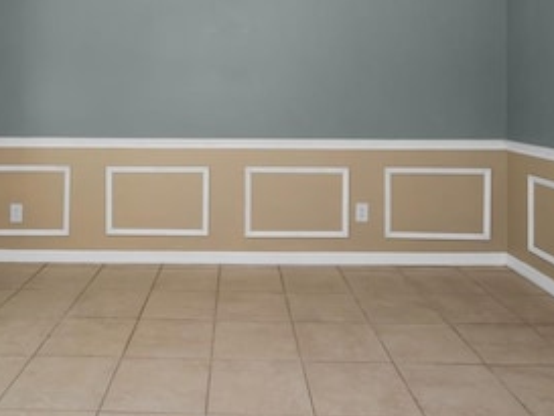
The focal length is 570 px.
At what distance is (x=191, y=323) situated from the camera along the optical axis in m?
3.36

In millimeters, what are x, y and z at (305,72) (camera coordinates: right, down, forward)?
(197, -1038, 4270)

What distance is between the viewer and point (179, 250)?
4401 millimetres

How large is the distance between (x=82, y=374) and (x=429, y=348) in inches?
68.6

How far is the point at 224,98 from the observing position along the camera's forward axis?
425 centimetres

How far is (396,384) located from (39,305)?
6.95 ft

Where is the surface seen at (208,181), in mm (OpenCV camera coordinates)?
(-541, -216, 4327)

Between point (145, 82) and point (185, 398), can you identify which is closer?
point (185, 398)

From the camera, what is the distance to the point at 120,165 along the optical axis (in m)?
4.25

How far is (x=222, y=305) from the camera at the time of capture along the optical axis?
3.65 meters

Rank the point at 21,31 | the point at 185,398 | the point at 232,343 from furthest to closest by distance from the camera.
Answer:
the point at 21,31 > the point at 232,343 > the point at 185,398

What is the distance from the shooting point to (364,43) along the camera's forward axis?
427cm

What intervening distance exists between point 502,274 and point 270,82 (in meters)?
2.16

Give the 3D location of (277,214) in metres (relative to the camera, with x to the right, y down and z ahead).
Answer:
(-0.02, 0.02, 4.42)

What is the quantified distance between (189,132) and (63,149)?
96 cm

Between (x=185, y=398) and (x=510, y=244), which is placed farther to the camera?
(x=510, y=244)

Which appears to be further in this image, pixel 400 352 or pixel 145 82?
pixel 145 82

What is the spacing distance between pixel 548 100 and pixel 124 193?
119 inches

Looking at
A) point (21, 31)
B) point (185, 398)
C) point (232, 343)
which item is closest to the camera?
point (185, 398)

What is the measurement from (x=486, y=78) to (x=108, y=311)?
3168mm

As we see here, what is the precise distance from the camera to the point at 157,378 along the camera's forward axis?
273 centimetres

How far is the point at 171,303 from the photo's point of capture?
364 cm

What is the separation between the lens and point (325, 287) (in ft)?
13.3
